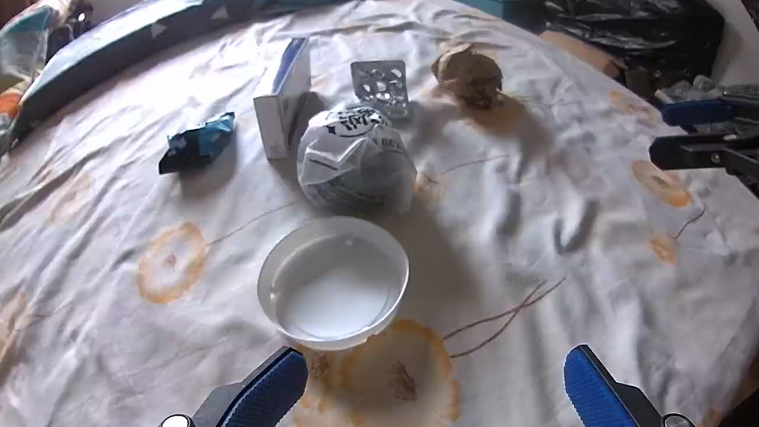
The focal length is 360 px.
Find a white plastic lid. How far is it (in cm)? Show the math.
Pixel: (333, 279)
Edge pixels: (271, 321), (399, 243)
Apparent size = sqrt((399 - 271)^2 + (321 - 243)^2) = 150 px
True size ≈ 9.5 cm
Depth = focal length * true size / apparent size = 360 * 9.5 / 150 = 22.8 cm
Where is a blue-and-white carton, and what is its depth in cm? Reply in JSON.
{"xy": [285, 99], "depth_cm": 27.0}
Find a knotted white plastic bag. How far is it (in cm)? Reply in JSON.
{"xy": [355, 159], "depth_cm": 22.5}
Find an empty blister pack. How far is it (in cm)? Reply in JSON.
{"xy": [382, 87], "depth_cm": 35.2}
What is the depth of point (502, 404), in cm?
18.3
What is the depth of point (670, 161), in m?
0.16
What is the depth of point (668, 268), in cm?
24.9
